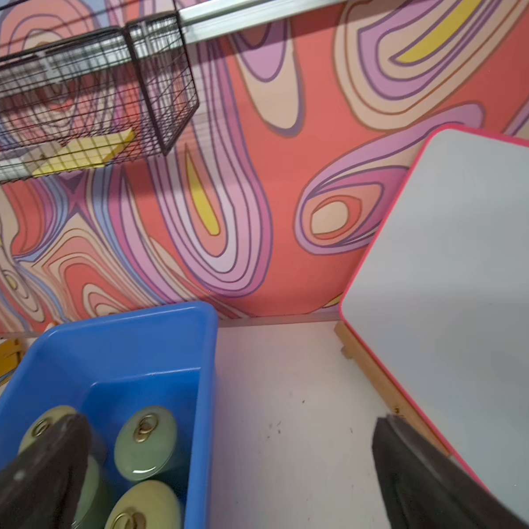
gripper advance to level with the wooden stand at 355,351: 27.1 cm
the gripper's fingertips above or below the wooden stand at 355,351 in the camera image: below
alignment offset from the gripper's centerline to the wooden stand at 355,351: right: 16.8 cm, down: 21.1 cm
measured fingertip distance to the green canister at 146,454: 32.1 cm
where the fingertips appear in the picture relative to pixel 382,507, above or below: above
